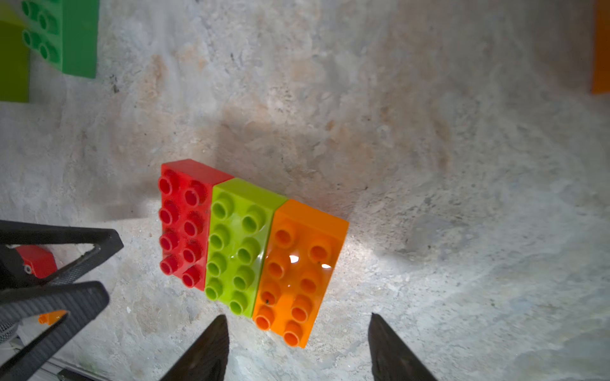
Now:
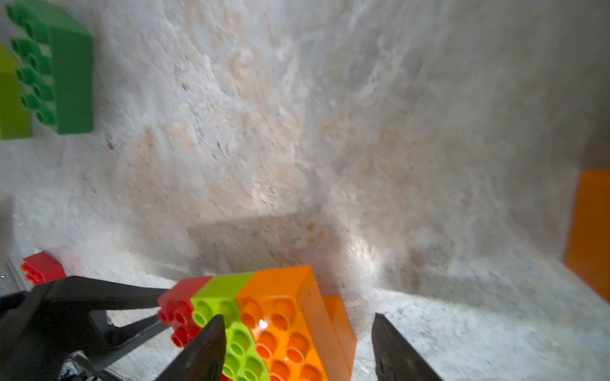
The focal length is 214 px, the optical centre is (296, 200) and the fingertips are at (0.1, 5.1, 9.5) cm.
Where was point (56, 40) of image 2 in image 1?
out of view
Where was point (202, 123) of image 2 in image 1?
[215, 36]
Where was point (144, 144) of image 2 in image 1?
[152, 78]
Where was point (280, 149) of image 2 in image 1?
[296, 44]
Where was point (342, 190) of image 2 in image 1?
[361, 73]
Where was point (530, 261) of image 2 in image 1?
[557, 100]
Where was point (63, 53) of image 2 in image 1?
out of view
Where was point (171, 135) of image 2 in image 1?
[182, 59]
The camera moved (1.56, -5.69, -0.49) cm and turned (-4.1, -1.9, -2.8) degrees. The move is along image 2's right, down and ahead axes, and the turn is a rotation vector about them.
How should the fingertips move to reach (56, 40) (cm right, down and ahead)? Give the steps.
Match in image 1: out of view, so can't triangulate
Depth ≈ 11.8 cm
Right of the camera ≈ -13.2 cm
Down from the camera ≈ -8.3 cm
Offset = (right, down, depth) - fingertips = (-13.2, -8.3, 11.8) - (0.1, 5.1, 9.5) = (-13.3, -13.4, 2.3) cm
Is that point where the fingertips would close? no
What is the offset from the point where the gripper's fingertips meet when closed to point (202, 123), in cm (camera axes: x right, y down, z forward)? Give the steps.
Match in image 1: (215, 36)
Lens distortion: small
Without the rotation = (215, 36) rotated by (4.1, 1.9, 2.8) degrees = (227, 9)
Parallax in y = 9 - 123 = -114 px
Pixels from centre = 9 - 200 = -191 px
Depth = (focal length · move down - pixels from centre · move ahead) / parallax = (214 · (-5.69) - (-191) · (-0.49)) / (-114) = (-1217.66 - 93.59) / (-114) = -1311.25 / (-114) = 11.5 cm
Right of the camera ≈ -5.0 cm
Down from the camera ≈ -3.9 cm
Offset = (right, down, depth) - fingertips = (-5.0, -3.9, 11.5) - (0.1, 5.1, 9.5) = (-5.1, -9.0, 2.0) cm
Is that point where the fingertips would close? no
